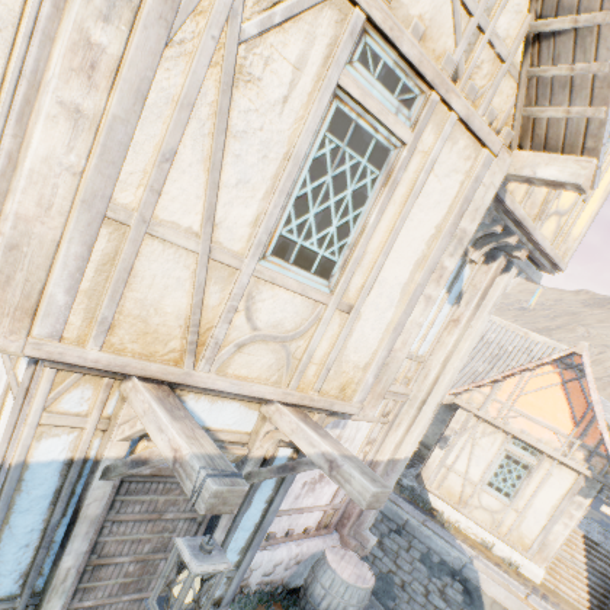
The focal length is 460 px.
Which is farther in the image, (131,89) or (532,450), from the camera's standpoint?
(532,450)

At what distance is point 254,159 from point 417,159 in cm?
163

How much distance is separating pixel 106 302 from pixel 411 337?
3.34 meters

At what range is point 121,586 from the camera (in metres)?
4.06

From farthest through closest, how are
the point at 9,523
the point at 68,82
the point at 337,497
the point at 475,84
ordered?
the point at 337,497, the point at 475,84, the point at 9,523, the point at 68,82

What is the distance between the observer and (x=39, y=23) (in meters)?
2.53

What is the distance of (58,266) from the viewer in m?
2.68

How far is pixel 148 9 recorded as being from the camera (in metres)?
2.58

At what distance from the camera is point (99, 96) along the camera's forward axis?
259cm

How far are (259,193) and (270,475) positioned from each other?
2504 mm

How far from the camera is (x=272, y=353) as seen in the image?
13.2ft

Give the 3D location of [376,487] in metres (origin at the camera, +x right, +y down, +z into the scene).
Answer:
(0.53, 1.38, 3.41)

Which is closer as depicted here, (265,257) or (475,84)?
(265,257)

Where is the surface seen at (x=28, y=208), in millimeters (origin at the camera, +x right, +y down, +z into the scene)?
(-1551, -531, 2522)

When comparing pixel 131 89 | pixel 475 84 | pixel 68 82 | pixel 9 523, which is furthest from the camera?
pixel 475 84

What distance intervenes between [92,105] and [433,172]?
2954 millimetres

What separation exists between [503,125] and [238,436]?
408 cm

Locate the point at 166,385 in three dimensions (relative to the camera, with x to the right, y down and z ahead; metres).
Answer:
(-1.07, 0.62, 3.40)

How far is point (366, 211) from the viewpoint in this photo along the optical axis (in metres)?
4.11

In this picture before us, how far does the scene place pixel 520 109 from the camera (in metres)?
5.15

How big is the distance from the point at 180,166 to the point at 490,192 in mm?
3349

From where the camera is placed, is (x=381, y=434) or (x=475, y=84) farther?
(x=381, y=434)

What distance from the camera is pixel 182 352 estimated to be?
3.45 metres
